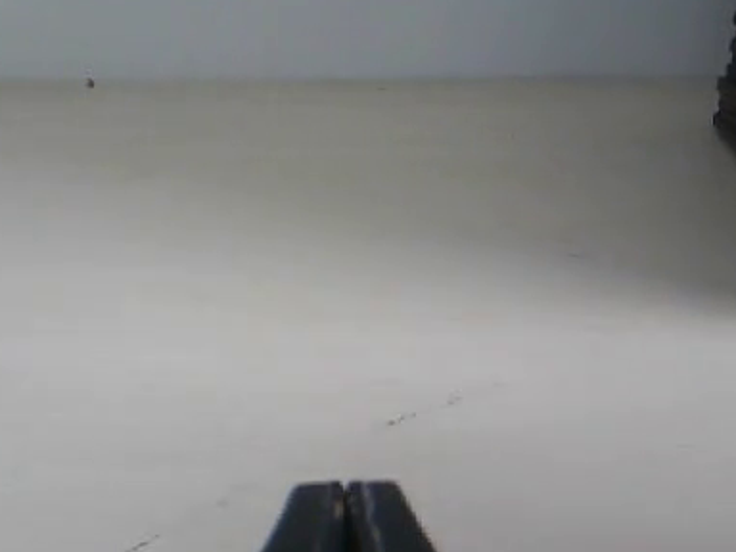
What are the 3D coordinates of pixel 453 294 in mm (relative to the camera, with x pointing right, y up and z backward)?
(41, -9, -450)

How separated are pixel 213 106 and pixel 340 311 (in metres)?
0.252

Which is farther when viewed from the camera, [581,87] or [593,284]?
[581,87]

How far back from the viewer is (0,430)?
1.215 feet

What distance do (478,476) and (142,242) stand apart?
23.0 centimetres

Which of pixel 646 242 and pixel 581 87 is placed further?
pixel 581 87

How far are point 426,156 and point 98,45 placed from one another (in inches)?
9.97

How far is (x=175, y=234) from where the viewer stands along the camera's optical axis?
0.496 metres

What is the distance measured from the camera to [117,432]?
369 millimetres

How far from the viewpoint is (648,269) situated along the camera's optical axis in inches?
18.33

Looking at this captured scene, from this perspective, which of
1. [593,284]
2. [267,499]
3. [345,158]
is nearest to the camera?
[267,499]

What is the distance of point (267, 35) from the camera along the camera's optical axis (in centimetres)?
65.1

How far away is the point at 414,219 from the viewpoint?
0.508m

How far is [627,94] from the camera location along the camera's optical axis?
640mm

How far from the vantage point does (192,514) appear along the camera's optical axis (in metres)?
0.334

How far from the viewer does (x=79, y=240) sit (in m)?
0.491

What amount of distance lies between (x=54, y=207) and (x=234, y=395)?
0.647ft

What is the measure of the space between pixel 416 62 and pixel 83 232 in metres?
0.276

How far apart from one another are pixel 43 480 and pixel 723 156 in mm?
420

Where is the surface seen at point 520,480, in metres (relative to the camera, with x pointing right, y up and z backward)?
(0.056, -0.075, -0.348)

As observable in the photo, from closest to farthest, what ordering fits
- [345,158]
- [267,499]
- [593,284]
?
[267,499] → [593,284] → [345,158]

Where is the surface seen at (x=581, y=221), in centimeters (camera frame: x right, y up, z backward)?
(11.3, 2.9, -50.4)
